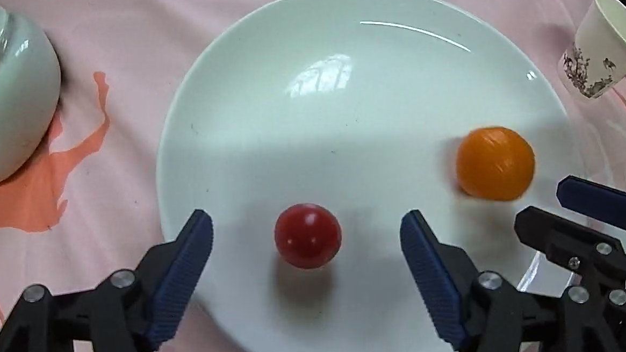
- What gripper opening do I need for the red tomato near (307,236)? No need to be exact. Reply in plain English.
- It measures about 3 centimeters.
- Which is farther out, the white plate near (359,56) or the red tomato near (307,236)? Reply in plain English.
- It's the white plate.
